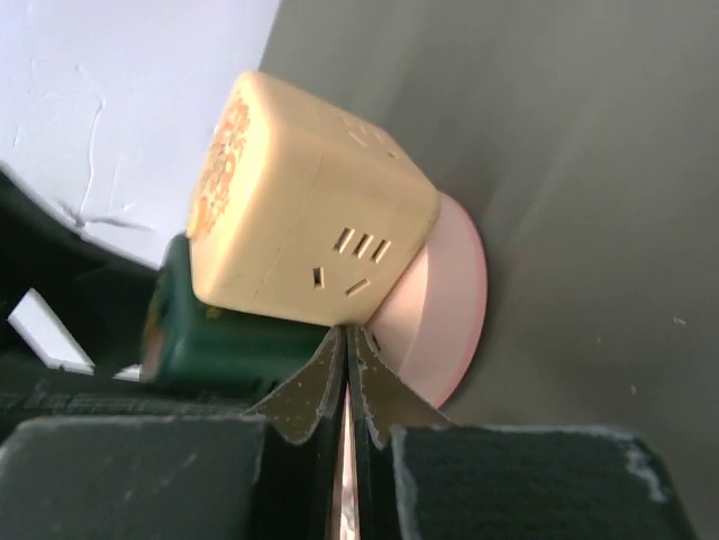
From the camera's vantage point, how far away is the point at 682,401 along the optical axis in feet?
0.333

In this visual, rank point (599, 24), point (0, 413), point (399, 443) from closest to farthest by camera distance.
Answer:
point (399, 443)
point (0, 413)
point (599, 24)

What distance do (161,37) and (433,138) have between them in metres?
0.349

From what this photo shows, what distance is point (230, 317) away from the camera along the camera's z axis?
135 millimetres

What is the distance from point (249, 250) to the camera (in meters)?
0.113

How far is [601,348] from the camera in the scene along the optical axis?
0.118m

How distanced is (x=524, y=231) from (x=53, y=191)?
18.96 inches

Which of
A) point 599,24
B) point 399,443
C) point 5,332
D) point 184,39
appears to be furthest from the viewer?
point 184,39

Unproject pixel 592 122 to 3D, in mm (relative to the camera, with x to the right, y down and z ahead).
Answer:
(69, -45, 129)

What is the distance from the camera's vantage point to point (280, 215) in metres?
0.109

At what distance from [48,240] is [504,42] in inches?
7.55

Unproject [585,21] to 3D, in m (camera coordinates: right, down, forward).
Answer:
(0.071, -0.078, 0.135)

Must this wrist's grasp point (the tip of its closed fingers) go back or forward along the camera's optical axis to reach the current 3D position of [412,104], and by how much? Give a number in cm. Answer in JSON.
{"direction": "forward", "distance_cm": 5.2}

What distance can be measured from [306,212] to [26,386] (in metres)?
0.086

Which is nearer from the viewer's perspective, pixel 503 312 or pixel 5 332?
pixel 503 312

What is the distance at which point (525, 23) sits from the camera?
15.5 cm

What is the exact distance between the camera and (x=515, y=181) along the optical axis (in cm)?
14.9

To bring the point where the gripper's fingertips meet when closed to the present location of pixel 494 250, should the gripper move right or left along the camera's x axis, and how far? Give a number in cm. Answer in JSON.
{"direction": "right", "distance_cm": 5.1}

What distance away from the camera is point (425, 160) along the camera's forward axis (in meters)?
0.189

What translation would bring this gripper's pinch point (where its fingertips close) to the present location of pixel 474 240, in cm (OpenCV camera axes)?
(4.3, -3.2, 0.3)

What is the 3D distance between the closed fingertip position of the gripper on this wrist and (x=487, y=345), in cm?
4.7

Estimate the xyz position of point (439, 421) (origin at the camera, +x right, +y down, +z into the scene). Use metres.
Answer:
(0.014, 0.025, 0.076)

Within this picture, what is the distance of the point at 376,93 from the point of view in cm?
22.8

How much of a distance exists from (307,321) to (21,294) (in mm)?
129

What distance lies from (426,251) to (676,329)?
0.066m

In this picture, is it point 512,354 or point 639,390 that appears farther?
point 512,354

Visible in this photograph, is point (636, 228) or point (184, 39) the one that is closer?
point (636, 228)
